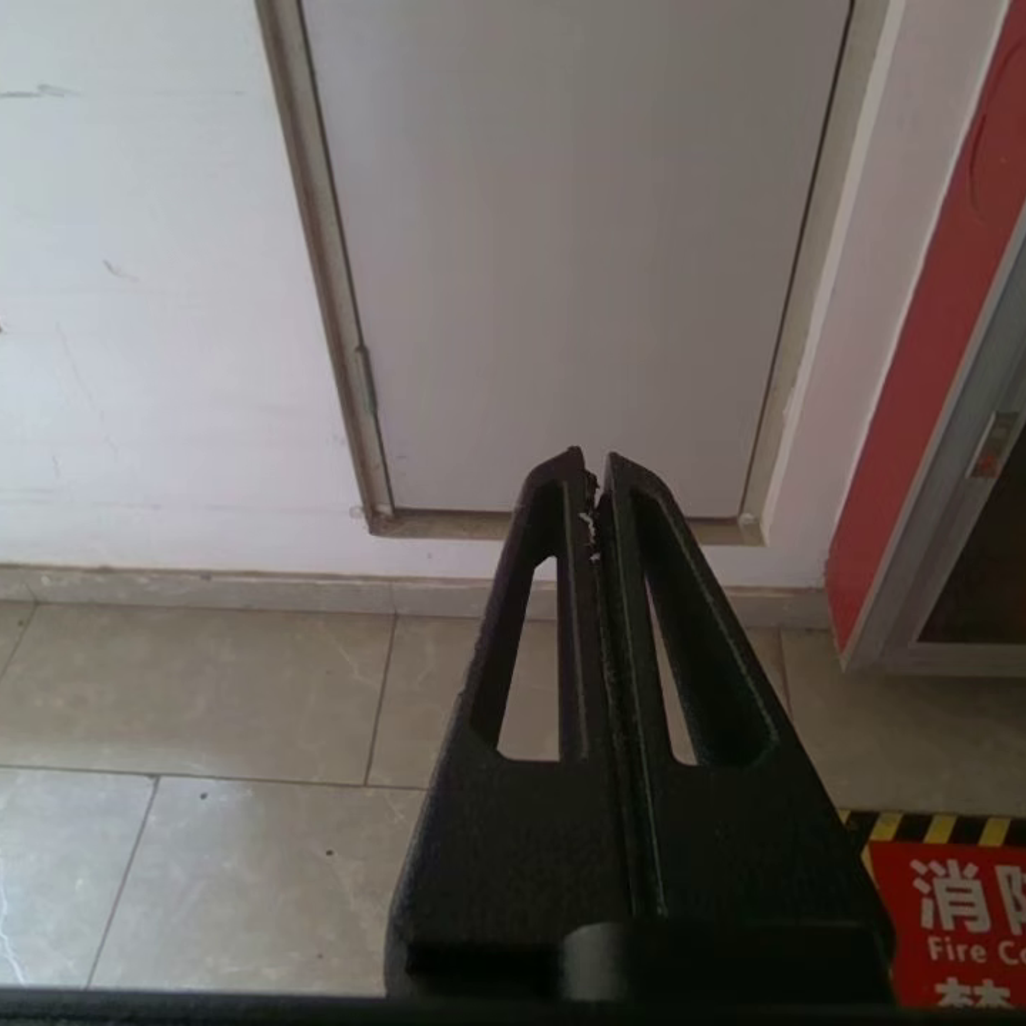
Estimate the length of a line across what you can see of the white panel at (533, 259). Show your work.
Physical span ≈ 49.5 cm
Edge pixels: (348, 259), (794, 259)
Span in pixels = 794 − 348 = 446 px
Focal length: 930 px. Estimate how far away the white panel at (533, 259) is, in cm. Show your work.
Distance from the camera = focal length × physical span ÷ span in pixels = 930 × 49.5 ÷ 446 = 103.2 cm
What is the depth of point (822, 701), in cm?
134.1
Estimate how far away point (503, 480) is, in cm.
130.0
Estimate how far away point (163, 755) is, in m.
1.32
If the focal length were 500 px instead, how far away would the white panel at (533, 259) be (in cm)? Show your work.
Distance from the camera = focal length × physical span ÷ span in pixels = 500 × 49.5 ÷ 446 = 55.5 cm
